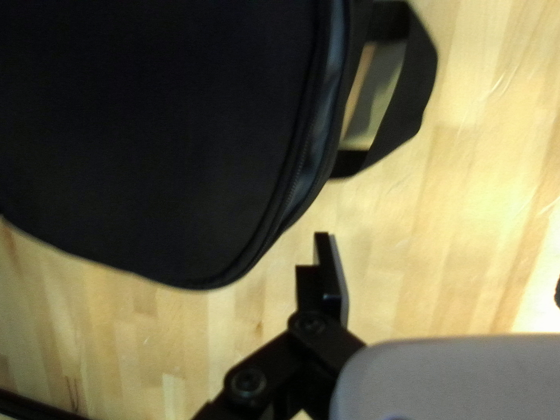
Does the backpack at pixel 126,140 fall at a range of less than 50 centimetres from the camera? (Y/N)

Y

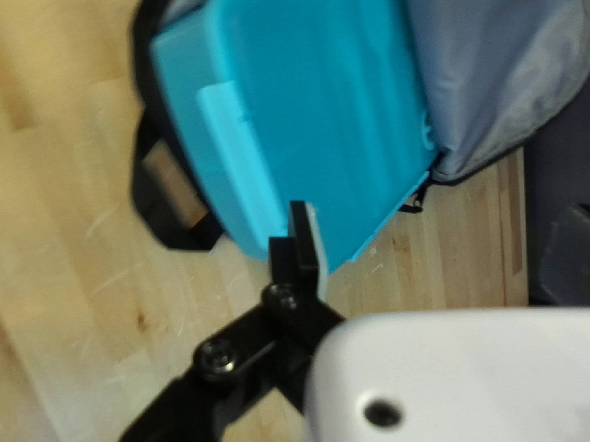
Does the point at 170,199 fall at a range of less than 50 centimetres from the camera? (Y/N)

Y

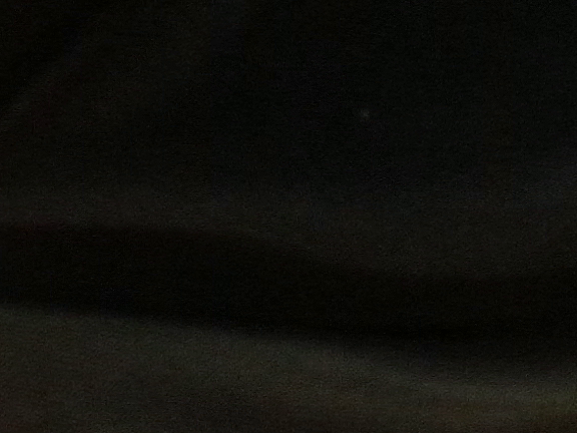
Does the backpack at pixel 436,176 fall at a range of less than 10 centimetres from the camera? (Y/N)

N

